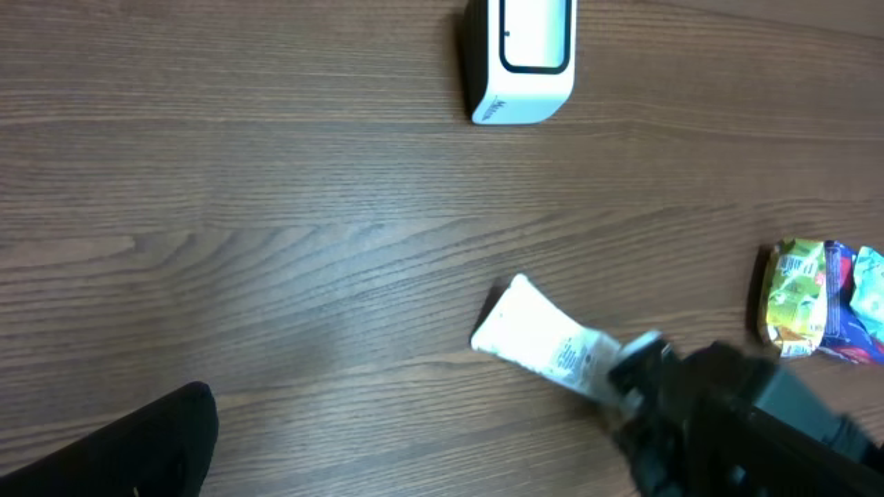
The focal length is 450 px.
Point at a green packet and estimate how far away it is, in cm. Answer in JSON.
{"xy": [793, 290], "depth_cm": 50.9}
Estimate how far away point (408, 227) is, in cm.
39.7
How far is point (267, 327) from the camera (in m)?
0.347
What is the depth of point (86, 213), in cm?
31.3
